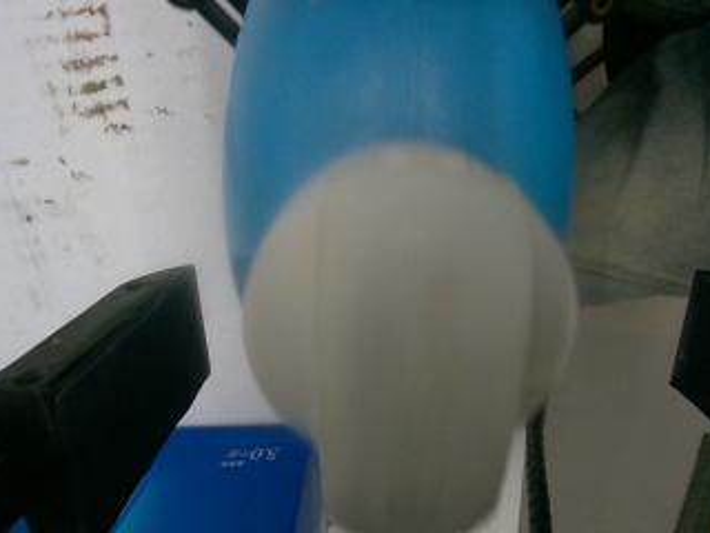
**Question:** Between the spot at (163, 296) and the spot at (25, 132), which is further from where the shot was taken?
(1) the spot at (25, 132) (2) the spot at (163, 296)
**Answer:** 1

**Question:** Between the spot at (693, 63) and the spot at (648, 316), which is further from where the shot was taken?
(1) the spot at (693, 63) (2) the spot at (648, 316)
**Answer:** 2

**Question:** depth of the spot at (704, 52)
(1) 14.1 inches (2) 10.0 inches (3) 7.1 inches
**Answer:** 1

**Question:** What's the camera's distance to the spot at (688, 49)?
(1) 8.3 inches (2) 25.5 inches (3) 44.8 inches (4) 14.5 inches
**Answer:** 4

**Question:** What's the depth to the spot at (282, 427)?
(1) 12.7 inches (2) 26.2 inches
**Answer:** 1

